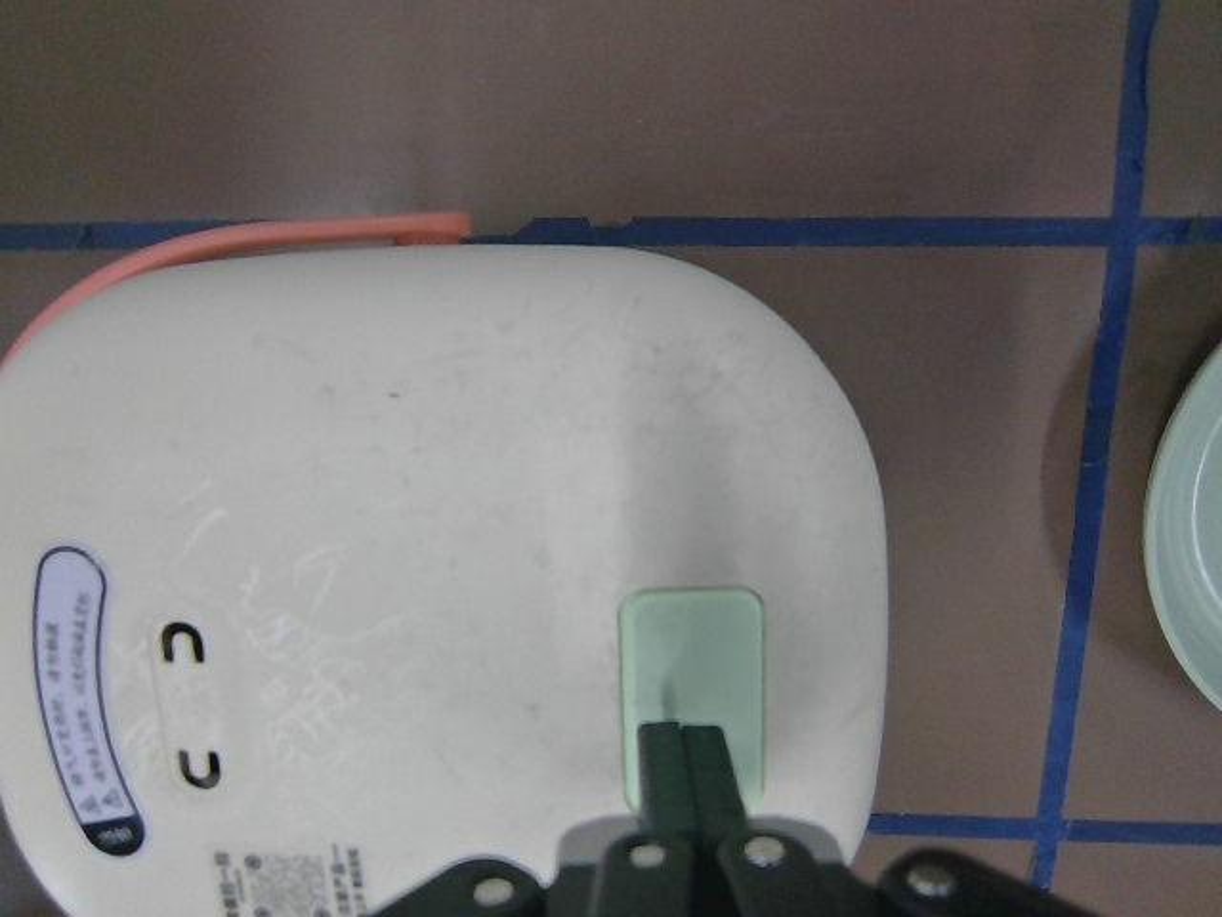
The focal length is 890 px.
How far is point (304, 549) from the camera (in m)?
0.160
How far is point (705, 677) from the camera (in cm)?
16.0
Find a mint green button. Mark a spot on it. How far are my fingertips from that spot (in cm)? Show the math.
Where the fingertips would meet: at (680, 778), depth ≈ 16.0 cm
Mint green button: at (690, 640), depth ≈ 15.8 cm
Forward = object depth − fingertip depth = 15.8 − 16.0 = -0.2 cm
Right of the fingertips ≈ 0.2 cm
Down from the fingertips ≈ -2.5 cm
Distance = √(forward² + right² + down²) = √((-0.2)² + 0.2² + (-2.5)²) = 2.5 cm
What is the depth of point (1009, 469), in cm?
33.4
